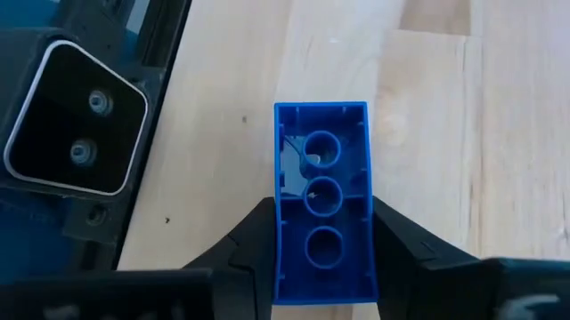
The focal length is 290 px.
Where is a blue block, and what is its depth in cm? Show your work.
Position in the image: (322, 200)
Endpoints: (326, 102), (326, 303)
Apparent span = 303 - 102 = 201 px
Physical span ≈ 6.1 cm
Depth = focal length · physical span / apparent span = 290 · 6.1 / 201 = 8.8 cm
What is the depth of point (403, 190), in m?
0.104
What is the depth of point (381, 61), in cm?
11.7
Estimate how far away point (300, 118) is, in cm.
9.7
